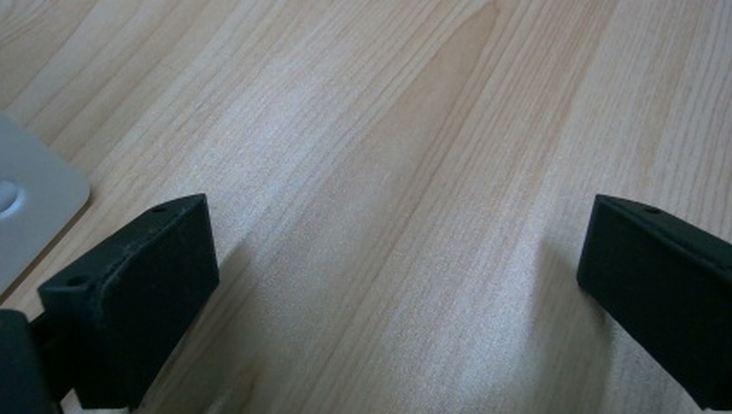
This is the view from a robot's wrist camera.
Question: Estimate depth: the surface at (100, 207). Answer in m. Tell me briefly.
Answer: About 0.105 metres.

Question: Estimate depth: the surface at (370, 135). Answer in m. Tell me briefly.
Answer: About 0.115 metres.

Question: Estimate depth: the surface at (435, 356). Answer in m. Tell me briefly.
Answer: About 0.090 metres.

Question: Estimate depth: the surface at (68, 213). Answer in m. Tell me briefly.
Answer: About 0.098 metres.

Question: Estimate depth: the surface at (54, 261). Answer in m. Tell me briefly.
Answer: About 0.099 metres.

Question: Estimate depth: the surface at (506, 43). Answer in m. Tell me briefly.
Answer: About 0.131 metres.

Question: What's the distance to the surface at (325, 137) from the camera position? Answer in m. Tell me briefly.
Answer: Around 0.115 metres.

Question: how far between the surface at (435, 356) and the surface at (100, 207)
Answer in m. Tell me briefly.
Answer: Approximately 0.099 metres.

